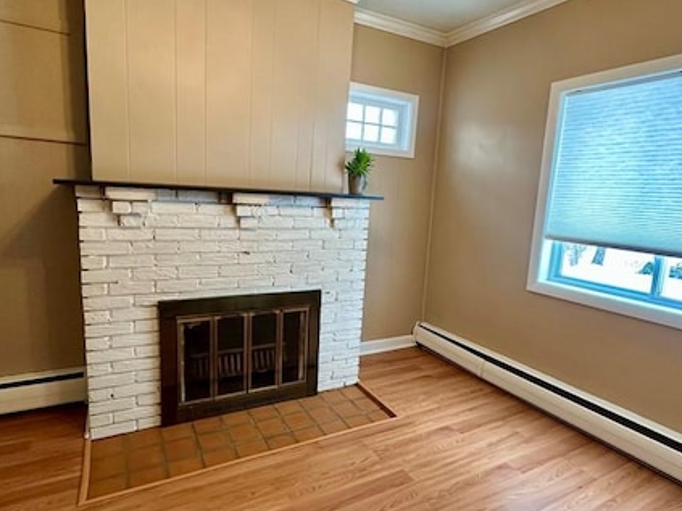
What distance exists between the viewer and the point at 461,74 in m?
3.45

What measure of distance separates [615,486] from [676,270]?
1.20 meters

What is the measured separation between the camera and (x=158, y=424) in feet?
7.87

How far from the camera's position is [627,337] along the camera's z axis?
2.33 m

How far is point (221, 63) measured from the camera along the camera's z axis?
250 cm

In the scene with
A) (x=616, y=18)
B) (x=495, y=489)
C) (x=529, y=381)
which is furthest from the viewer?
(x=529, y=381)

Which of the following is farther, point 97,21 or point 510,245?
point 510,245

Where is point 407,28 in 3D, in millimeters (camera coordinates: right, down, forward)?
(548, -1861, 3351)

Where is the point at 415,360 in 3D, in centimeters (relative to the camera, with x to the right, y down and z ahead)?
(66, 93, 355)

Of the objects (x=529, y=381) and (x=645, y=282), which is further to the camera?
(x=529, y=381)

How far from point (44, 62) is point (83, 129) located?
1.26ft

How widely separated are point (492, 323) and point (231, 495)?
7.32 feet

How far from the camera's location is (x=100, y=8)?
218cm

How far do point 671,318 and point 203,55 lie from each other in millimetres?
3024

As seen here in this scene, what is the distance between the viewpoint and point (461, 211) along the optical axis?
11.4ft

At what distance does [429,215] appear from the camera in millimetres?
3772

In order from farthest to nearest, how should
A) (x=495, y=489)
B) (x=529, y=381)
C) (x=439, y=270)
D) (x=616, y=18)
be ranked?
(x=439, y=270) → (x=529, y=381) → (x=616, y=18) → (x=495, y=489)

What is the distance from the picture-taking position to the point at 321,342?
2875 mm

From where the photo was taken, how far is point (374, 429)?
2454mm

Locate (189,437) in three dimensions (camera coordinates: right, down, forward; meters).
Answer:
(-0.87, 1.05, 2.30)

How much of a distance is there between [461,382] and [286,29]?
2.84m

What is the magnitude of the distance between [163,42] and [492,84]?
236cm
